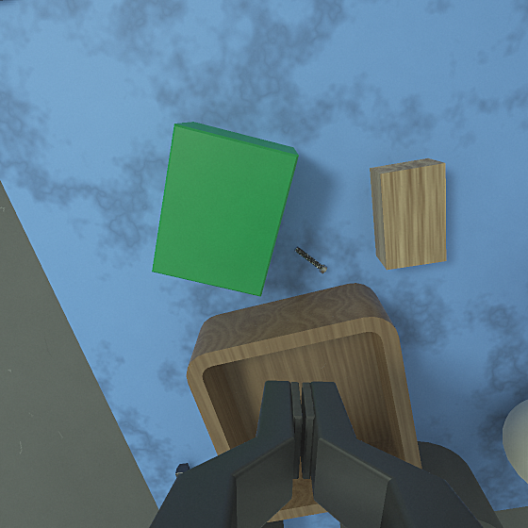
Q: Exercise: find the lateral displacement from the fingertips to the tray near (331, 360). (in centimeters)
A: Right 2.6 centimeters.
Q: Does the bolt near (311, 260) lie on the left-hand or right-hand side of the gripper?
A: Right.
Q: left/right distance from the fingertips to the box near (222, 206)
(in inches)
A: Left 1.1 inches.
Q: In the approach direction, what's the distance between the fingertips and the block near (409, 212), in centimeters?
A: About 7.7 centimeters.
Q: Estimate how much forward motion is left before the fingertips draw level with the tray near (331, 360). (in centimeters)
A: About 9.4 centimeters.
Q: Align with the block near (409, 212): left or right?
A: Right.
